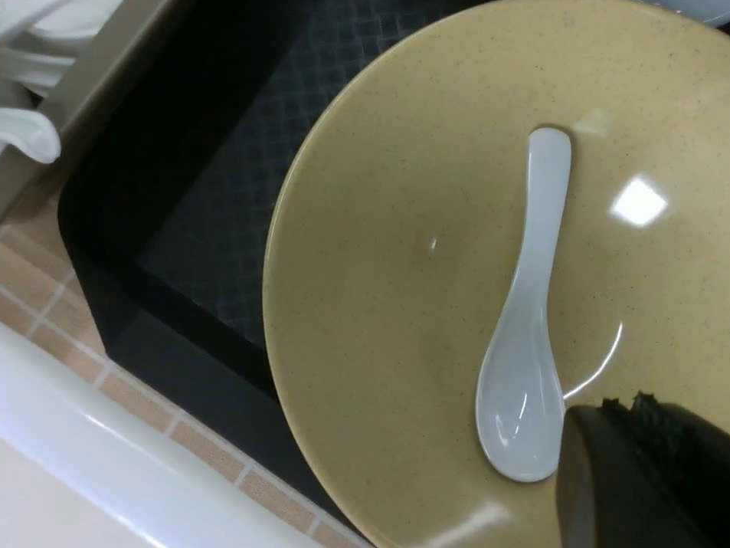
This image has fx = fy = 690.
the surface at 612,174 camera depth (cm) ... 29.6
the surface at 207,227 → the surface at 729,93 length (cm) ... 22.7
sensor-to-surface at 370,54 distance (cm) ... 34.2
